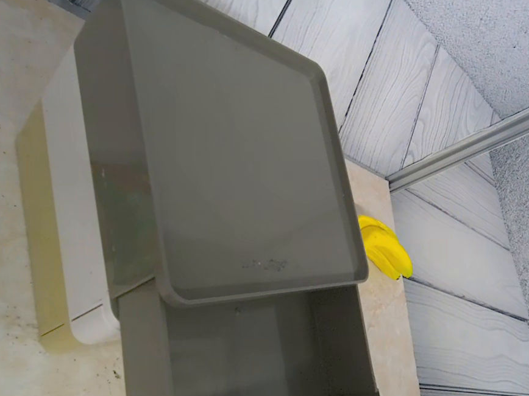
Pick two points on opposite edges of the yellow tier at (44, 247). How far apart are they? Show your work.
Physical span ≈ 18.7 cm
Opposite edges: (25, 124), (60, 350)
Span in the image = √((60 - 25)² + (350 - 124)²) = 229 px
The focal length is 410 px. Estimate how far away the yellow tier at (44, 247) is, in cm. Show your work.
Distance from the camera = focal length · physical span / span in the image = 410 · 18.7 / 229 = 33.5 cm
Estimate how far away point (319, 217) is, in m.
0.35
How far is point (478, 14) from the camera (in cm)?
57.5
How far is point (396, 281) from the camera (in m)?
0.85
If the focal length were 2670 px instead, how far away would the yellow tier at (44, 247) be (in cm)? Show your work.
Distance from the camera = focal length · physical span / span in the image = 2670 · 18.7 / 229 = 218.0 cm
